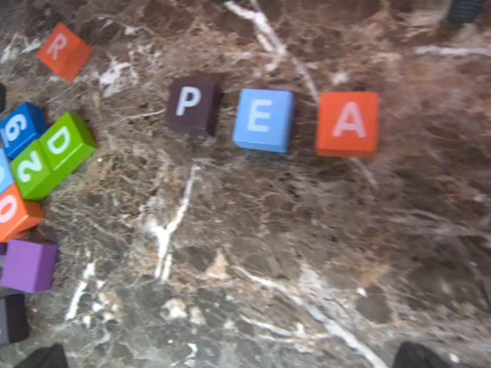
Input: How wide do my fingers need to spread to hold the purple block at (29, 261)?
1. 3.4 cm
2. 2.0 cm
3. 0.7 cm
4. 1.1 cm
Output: 1
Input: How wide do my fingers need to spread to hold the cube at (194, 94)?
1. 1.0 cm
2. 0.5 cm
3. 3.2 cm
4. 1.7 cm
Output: 3
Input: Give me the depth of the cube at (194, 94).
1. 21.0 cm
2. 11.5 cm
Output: 1
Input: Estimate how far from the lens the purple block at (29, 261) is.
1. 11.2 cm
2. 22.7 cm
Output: 2
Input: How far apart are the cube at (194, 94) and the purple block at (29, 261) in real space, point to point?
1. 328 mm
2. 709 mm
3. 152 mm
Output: 3
